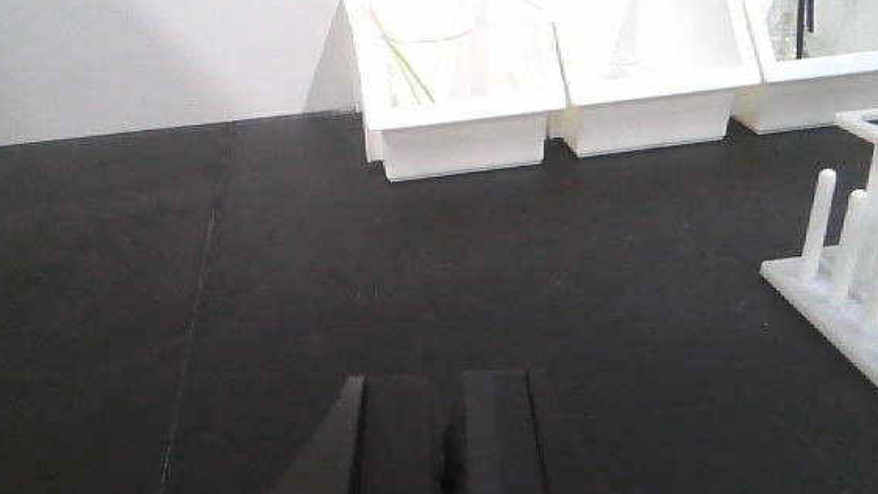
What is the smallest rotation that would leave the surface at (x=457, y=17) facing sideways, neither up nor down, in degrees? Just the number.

6

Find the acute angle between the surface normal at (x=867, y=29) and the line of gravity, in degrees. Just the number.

82

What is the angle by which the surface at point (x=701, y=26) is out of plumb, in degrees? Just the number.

7

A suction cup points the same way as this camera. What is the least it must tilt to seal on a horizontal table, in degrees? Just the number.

61

